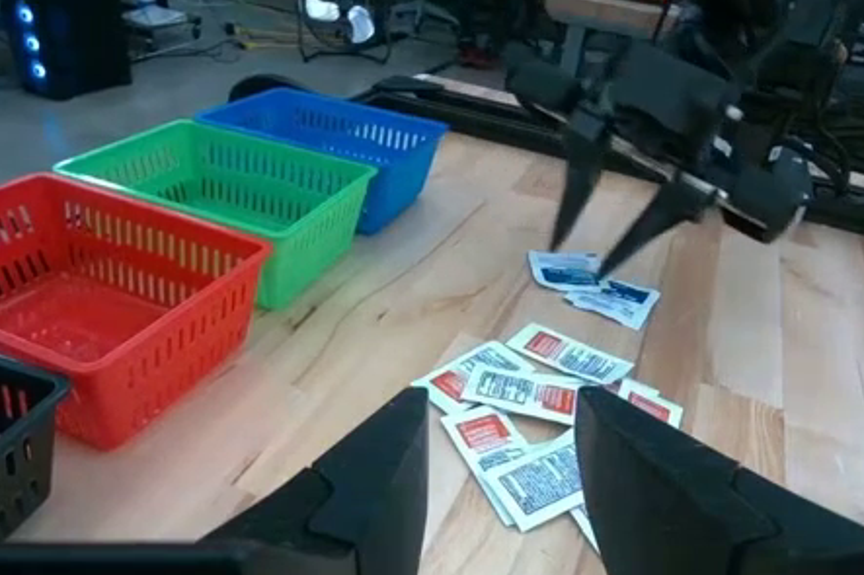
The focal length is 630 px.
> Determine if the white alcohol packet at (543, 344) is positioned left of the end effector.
no
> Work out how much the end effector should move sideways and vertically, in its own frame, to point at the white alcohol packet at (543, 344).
In the gripper frame, pointing the fingers straight at the white alcohol packet at (543, 344) calls for a shift of 4.2 cm right and 8.4 cm down.
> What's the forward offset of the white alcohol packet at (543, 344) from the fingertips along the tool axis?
The forward distance from the fingertips along the tool axis to the white alcohol packet at (543, 344) is 23.1 cm.
